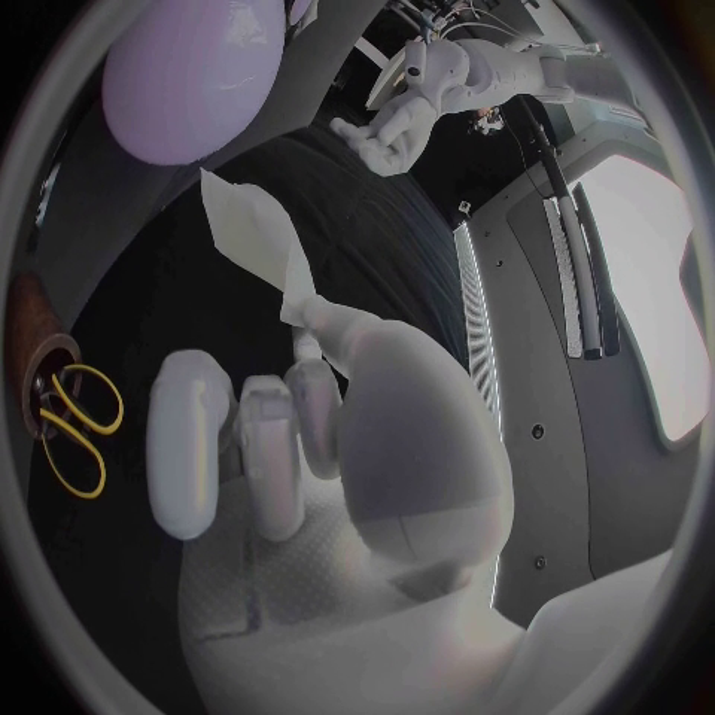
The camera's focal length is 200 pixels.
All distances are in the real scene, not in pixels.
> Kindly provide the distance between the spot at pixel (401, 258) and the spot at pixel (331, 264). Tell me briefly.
Close to 635 mm.
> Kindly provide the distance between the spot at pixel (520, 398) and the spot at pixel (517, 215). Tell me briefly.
Close to 1689 mm.
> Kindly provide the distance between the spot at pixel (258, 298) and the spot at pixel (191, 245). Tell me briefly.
Close to 291 mm.
